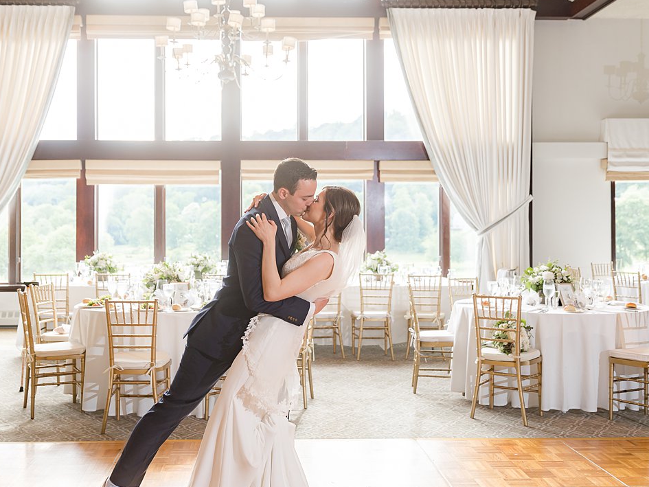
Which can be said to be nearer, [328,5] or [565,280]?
[565,280]

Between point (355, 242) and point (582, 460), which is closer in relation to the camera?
point (355, 242)

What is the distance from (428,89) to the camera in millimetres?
10774

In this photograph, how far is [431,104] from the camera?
1079 centimetres

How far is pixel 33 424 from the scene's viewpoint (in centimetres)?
518

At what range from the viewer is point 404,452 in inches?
183

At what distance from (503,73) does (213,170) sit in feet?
14.8

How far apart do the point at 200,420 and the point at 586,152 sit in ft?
25.7

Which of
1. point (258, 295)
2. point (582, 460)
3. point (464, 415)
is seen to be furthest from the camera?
point (464, 415)

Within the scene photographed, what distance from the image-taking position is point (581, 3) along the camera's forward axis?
10.6m

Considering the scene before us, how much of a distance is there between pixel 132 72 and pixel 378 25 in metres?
3.79

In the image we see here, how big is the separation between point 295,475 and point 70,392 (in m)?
3.91

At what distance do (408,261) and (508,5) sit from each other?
13.1ft

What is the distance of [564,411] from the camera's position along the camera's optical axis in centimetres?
582

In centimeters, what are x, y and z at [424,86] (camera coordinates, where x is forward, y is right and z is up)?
(1077, 146, 230)

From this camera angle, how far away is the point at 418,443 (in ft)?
16.0

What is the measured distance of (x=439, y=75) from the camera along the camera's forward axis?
1077 cm

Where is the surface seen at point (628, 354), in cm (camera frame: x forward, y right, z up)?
(571, 235, -86)

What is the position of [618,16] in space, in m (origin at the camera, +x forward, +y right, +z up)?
(11.07, 4.32, 3.34)

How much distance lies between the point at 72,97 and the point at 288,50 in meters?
4.81

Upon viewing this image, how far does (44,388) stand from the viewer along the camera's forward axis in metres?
6.50

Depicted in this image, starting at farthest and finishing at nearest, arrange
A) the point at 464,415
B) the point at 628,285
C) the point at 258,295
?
the point at 628,285 → the point at 464,415 → the point at 258,295

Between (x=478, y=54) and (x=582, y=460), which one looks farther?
(x=478, y=54)
